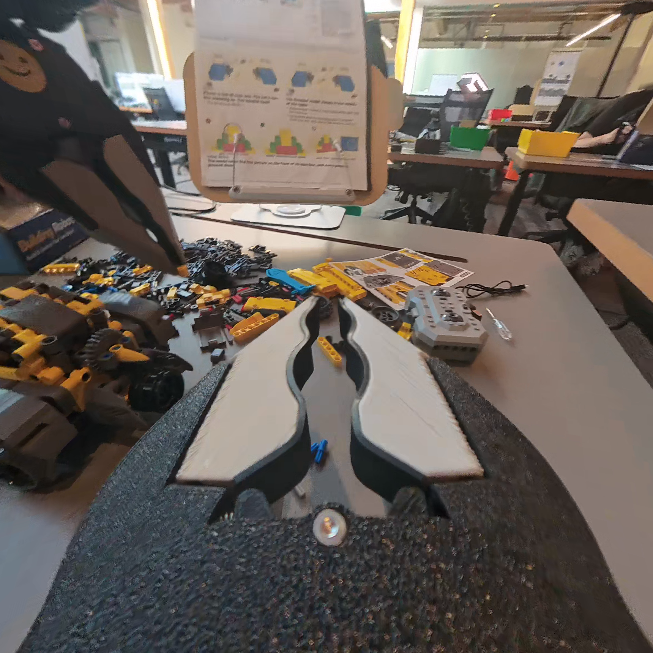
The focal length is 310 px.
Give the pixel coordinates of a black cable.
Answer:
(492,288)

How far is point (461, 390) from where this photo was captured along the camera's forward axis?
8.4 centimetres

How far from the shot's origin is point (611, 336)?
13.10 inches

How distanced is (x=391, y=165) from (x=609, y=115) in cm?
124.0

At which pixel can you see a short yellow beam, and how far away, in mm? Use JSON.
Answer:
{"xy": [329, 350], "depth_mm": 286}

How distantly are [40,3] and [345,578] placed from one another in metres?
0.228

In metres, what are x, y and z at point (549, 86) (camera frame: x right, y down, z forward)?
(2.349, -2.511, 3.222)

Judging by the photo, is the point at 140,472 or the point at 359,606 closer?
the point at 359,606

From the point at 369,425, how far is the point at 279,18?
713 millimetres

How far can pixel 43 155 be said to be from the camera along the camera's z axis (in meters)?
0.194

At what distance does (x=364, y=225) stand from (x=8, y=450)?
59.4 centimetres

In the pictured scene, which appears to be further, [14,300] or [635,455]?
[635,455]

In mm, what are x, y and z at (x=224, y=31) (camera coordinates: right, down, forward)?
(-164, -476, 510)

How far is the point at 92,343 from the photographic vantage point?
0.615 feet

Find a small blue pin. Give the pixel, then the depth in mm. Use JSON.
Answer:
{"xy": [319, 450], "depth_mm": 205}

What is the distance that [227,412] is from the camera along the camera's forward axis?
0.255ft

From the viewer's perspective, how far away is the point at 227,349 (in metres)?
0.299

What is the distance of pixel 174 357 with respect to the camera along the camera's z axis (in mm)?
229

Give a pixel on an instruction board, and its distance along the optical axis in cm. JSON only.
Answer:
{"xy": [283, 98], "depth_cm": 52.4}

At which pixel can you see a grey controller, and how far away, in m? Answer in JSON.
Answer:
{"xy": [447, 328], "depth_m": 0.277}

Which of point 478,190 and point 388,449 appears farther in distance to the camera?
point 478,190

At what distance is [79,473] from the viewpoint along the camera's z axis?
0.193 m
